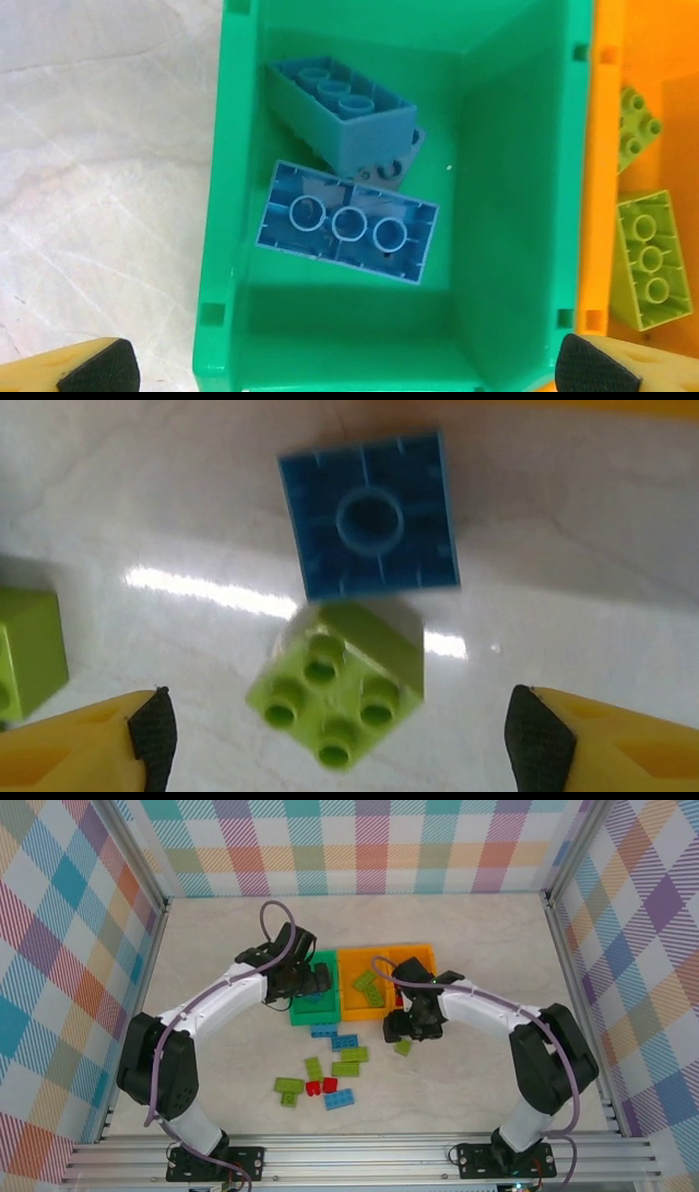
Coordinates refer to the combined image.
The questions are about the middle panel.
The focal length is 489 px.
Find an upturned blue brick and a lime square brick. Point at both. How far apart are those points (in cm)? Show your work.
Upturned blue brick: pixel (371, 521), depth ≈ 10.0 cm
Lime square brick: pixel (335, 687), depth ≈ 10.9 cm
Offset in the image plane ≈ 3.8 cm
Depth offset = 10.9 - 10.0 = 0.9 cm
Distance = sqrt(offset in the image plane^2 + depth offset^2) = sqrt(3.8^2 + 0.9^2) = 3.9 cm
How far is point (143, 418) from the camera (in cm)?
12.2
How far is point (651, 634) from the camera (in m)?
0.116
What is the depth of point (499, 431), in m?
0.108
